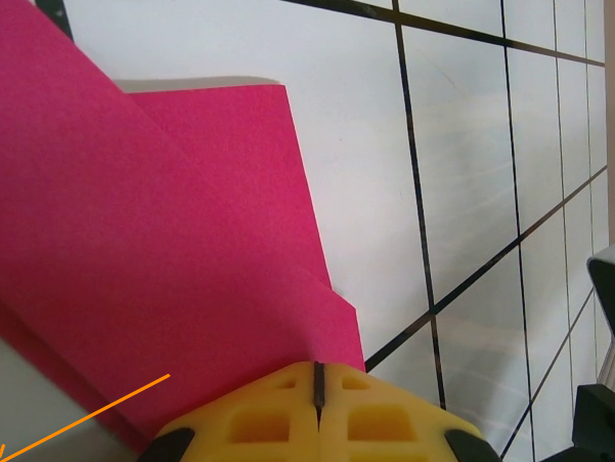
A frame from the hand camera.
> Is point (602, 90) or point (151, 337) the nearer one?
point (151, 337)
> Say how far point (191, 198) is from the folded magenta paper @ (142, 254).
~1.3 cm
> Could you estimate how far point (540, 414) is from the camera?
~25.0 cm
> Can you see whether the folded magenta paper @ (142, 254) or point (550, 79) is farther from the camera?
point (550, 79)
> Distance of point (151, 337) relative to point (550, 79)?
~28.5 cm
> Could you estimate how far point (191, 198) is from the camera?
~7.3 cm
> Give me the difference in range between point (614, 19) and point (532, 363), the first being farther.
~17.4 cm
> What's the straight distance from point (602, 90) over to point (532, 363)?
~30.8 cm
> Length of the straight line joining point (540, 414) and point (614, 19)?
~40.6 cm
